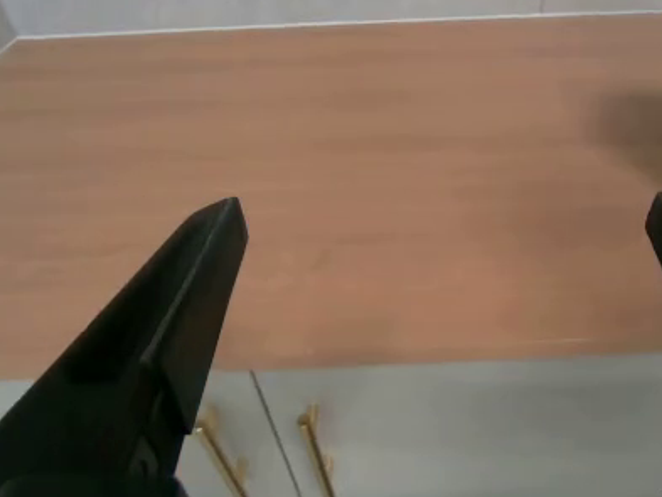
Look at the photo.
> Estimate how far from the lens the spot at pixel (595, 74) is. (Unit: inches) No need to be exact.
Looks like 25 in.
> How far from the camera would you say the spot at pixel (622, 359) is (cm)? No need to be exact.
35 cm or so.
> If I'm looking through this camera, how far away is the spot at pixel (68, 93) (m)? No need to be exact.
0.72 m, roughly.
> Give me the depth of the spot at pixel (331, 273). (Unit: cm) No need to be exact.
Roughly 44 cm from the viewpoint.
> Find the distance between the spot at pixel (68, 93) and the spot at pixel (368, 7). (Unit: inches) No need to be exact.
Looks like 17 in.
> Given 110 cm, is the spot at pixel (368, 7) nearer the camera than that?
Yes
